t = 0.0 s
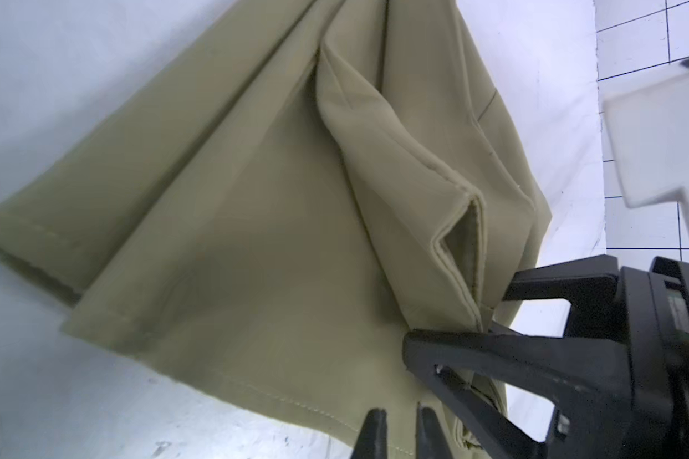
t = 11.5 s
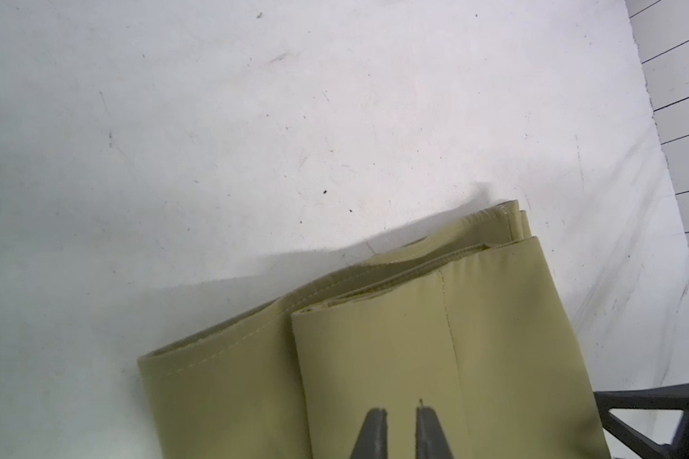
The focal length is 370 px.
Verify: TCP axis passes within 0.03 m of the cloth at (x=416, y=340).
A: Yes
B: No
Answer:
B
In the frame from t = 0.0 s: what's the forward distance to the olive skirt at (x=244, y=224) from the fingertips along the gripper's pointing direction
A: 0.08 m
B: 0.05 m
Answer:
B
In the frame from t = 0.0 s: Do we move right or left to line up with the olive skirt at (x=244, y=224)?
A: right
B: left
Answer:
B
